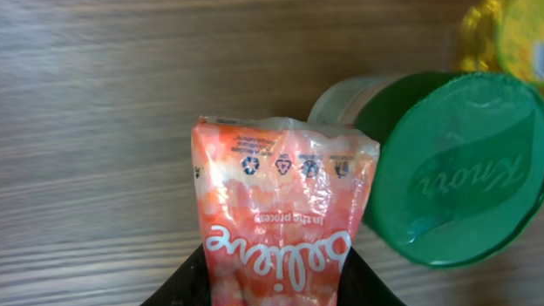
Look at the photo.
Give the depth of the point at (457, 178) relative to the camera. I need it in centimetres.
about 8.4 centimeters
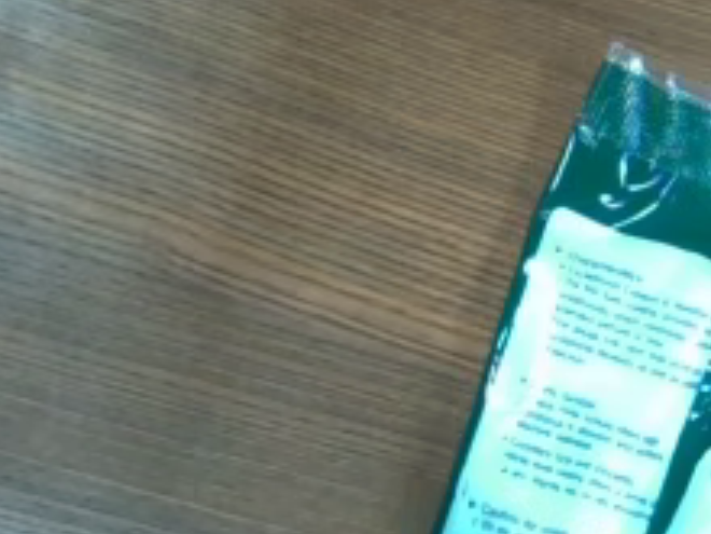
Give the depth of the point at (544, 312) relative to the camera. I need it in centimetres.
about 27.1 centimeters
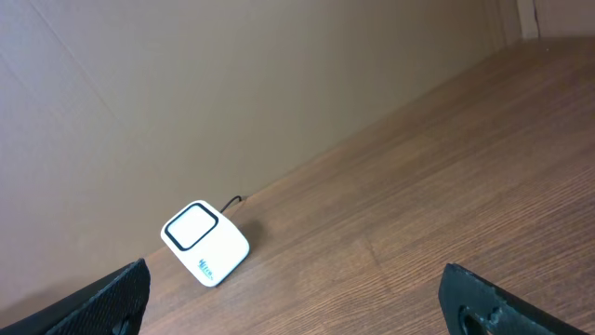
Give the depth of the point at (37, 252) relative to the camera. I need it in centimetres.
about 63.6 centimeters
